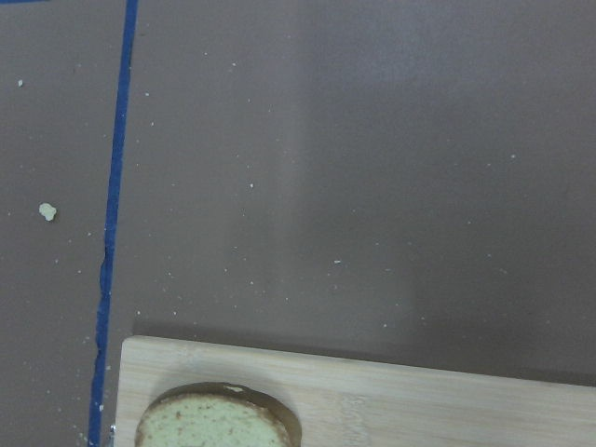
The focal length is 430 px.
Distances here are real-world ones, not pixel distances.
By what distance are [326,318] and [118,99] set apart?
0.229 metres

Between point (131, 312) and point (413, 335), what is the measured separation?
0.202 metres

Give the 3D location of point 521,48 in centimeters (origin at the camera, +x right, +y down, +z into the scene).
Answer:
(14.3, -11.1, 27.6)

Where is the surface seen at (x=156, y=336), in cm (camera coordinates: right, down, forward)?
(-10.3, 8.3, 31.3)

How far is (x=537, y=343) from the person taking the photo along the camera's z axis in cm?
26.2

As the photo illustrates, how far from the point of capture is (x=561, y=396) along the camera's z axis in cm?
24.3

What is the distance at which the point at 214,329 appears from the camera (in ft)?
0.999

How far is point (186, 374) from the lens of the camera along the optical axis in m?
0.290

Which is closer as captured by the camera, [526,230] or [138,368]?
[526,230]

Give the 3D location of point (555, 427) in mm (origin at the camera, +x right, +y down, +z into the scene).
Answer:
(145, 116, 242)

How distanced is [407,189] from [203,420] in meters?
0.194

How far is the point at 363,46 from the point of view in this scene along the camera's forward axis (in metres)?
0.297

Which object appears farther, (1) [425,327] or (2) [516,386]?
(1) [425,327]

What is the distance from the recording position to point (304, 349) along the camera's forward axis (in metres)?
0.291

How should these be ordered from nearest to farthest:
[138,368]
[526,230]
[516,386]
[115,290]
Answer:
[516,386] < [526,230] < [138,368] < [115,290]

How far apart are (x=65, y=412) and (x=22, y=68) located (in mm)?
277

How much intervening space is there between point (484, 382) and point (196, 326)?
0.191 m

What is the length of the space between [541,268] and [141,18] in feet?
1.107

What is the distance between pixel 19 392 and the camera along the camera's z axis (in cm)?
33.4

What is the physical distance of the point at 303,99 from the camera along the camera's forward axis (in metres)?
0.303

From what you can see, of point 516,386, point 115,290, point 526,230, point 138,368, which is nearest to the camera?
point 516,386

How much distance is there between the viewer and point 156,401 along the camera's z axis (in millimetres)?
273

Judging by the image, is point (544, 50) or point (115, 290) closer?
point (544, 50)
